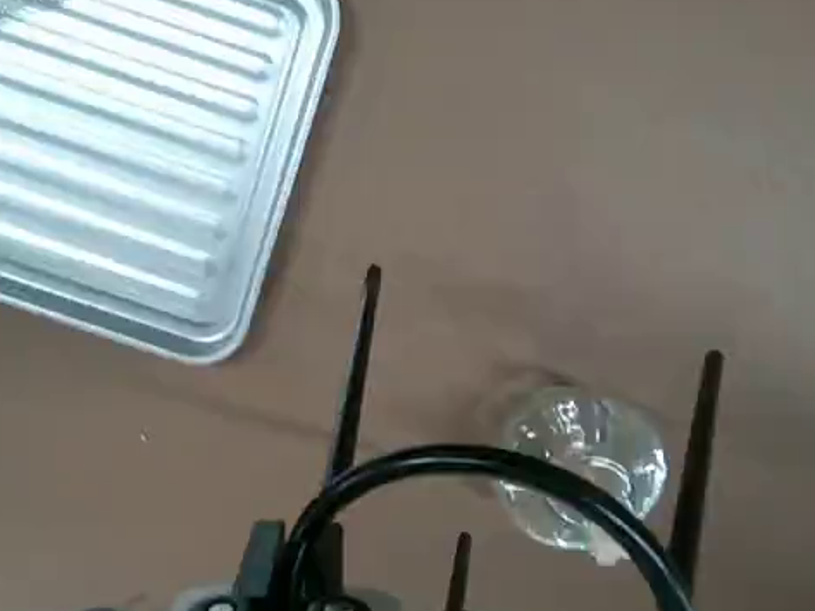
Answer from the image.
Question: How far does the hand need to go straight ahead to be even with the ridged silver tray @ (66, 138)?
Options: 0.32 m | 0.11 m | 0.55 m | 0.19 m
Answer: 0.19 m

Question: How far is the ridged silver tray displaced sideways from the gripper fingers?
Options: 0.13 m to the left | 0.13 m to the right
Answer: 0.13 m to the left

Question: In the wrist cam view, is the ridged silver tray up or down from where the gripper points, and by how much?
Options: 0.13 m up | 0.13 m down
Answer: 0.13 m up

